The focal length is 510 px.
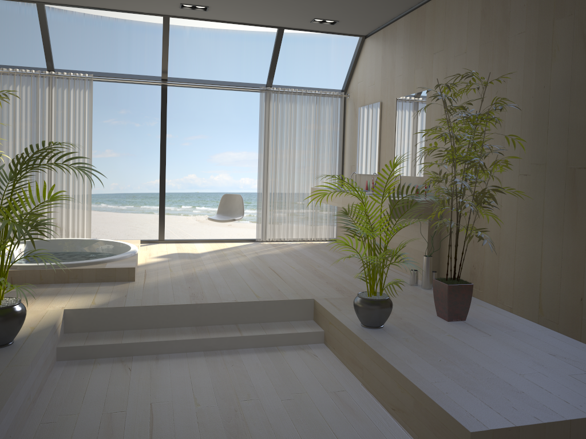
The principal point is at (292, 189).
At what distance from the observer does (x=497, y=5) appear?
401cm

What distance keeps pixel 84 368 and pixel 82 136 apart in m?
3.73

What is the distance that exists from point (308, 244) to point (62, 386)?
4.26 meters

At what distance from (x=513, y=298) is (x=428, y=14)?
285cm

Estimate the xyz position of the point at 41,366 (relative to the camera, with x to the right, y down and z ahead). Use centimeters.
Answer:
(-141, 100, 284)

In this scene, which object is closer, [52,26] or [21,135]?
[21,135]

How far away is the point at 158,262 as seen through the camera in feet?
17.5

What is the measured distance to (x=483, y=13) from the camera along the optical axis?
13.7 ft

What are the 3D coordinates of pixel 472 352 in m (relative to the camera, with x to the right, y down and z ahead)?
(1.04, 0.95, 2.92)

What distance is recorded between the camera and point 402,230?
520 cm

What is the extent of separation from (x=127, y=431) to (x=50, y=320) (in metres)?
1.17

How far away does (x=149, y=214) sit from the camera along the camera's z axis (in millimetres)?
16475

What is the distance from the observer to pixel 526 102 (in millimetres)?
3673

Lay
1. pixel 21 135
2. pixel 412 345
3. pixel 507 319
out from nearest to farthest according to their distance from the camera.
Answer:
pixel 412 345 → pixel 507 319 → pixel 21 135

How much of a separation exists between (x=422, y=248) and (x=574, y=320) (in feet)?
5.55

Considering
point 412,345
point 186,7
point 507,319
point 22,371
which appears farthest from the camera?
point 186,7

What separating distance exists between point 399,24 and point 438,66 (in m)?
1.04

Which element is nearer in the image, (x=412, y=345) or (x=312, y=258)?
(x=412, y=345)

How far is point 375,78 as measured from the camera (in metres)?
6.21

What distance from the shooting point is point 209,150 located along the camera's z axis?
16.8 m

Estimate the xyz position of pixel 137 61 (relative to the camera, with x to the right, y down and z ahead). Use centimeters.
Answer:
(-494, -406, 1610)

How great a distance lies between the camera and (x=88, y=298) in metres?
3.84

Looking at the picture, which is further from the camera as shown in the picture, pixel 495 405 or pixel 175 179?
pixel 175 179
